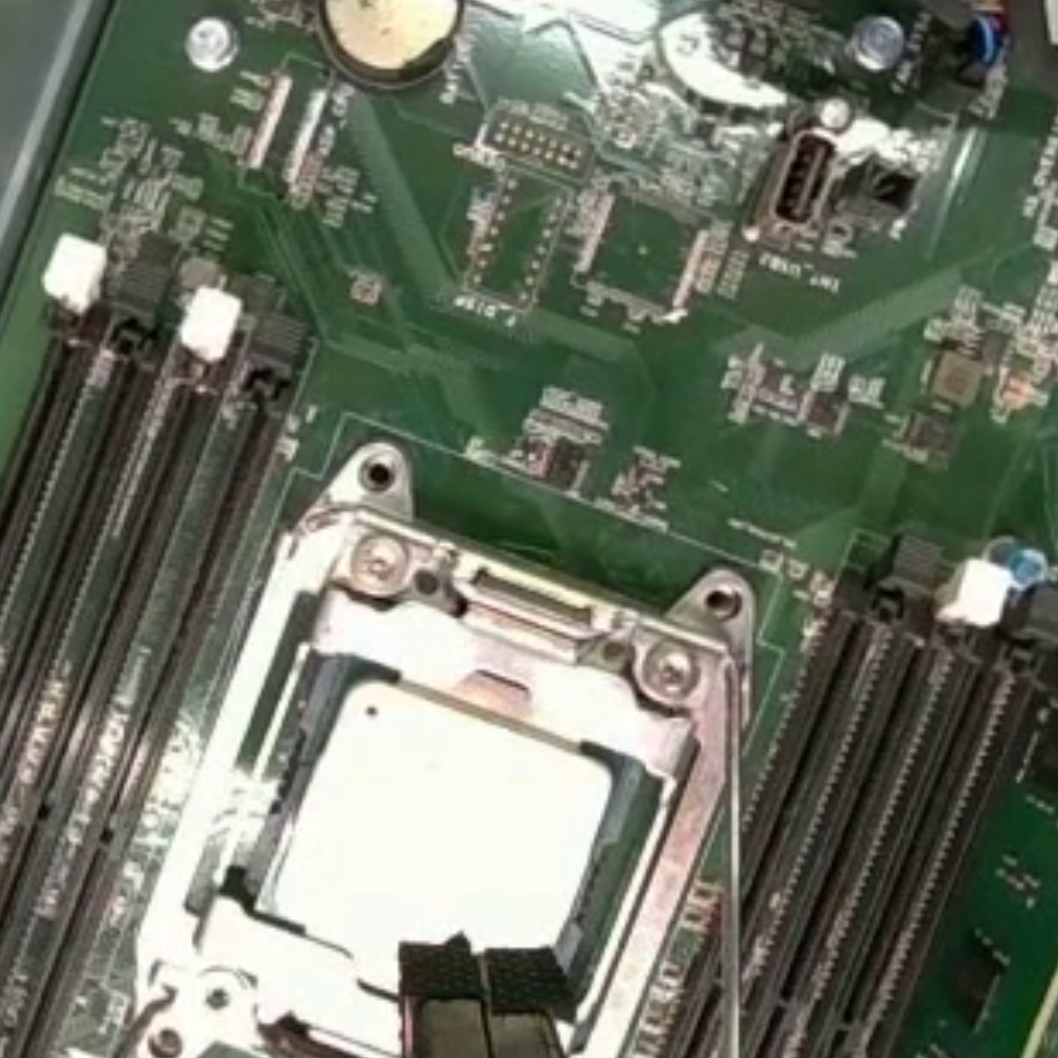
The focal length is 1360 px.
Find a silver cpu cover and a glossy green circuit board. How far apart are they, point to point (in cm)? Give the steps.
Silver cpu cover: at (462, 743), depth ~ 20.0 cm
Glossy green circuit board: at (630, 393), depth ~ 20.6 cm
Gap in the image plane ~ 5.8 cm
Depth gap = 20.6 - 20.0 = 0.6 cm
Total distance = sqrt(gap in the image plane**2 + depth gap**2) = sqrt(5.8**2 + 0.6**2) = 5.8 cm
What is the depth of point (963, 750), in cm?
20.3
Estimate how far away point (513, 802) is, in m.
0.20
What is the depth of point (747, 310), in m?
0.21
